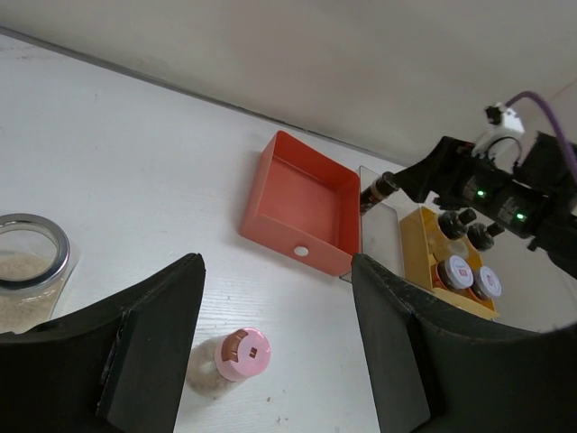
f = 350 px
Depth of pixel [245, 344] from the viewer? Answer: I'd estimate 34.4 cm.
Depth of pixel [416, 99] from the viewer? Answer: I'd estimate 74.7 cm.
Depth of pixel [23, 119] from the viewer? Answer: I'd estimate 43.9 cm.
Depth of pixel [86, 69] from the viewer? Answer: I'd estimate 52.4 cm.
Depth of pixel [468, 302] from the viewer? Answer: I'd estimate 65.3 cm.
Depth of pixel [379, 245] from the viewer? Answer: I'd estimate 69.3 cm.
